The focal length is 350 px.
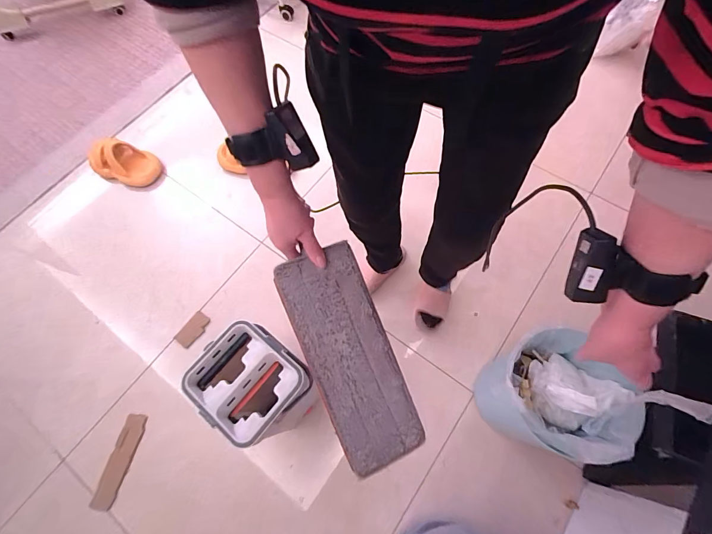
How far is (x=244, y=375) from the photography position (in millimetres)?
663

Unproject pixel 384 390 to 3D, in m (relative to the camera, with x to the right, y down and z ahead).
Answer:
(0.041, 0.175, 0.498)

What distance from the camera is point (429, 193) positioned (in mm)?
1094

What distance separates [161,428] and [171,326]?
0.30 m

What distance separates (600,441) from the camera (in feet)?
2.09

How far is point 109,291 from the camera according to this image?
3.919 ft

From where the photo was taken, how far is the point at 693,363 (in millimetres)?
548

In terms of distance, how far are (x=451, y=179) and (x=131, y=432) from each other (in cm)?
109.6

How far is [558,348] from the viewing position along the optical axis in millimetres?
804

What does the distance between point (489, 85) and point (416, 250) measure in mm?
735

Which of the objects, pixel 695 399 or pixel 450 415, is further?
pixel 450 415

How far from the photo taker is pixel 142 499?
3.060 ft

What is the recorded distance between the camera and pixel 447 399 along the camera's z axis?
100.3 cm

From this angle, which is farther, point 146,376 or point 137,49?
point 137,49

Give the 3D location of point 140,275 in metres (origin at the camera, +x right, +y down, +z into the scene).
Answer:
(-0.764, 0.030, 1.236)

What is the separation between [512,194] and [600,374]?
504 millimetres

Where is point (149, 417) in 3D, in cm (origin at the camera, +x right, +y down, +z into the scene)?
(-60.2, 43.8, 101.7)

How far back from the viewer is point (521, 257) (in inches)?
45.71

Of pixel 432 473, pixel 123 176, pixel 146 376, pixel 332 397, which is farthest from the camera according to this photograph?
pixel 123 176

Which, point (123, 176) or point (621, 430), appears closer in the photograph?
point (621, 430)

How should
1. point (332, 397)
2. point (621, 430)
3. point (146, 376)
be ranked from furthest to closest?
1. point (146, 376)
2. point (621, 430)
3. point (332, 397)

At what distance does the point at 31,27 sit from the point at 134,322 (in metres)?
1.90

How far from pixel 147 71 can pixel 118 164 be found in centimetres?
71.5
